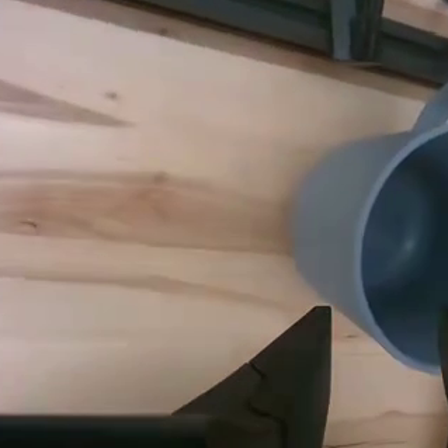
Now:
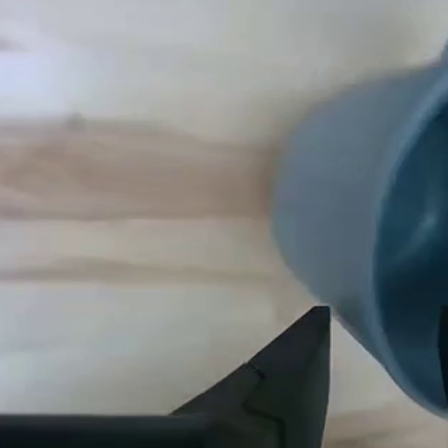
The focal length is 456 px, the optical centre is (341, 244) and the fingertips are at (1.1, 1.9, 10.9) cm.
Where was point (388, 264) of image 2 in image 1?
[377, 277]
